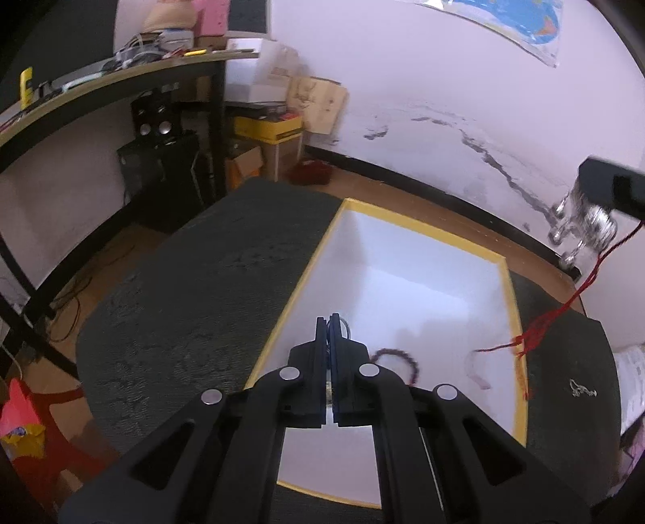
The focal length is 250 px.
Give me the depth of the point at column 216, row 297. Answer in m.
0.303
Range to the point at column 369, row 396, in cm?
7.1
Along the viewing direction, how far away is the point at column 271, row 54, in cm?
84.7
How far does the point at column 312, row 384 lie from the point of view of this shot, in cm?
7.6
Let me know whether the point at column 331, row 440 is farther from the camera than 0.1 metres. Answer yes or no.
Yes
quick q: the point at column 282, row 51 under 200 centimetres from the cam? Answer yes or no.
Yes
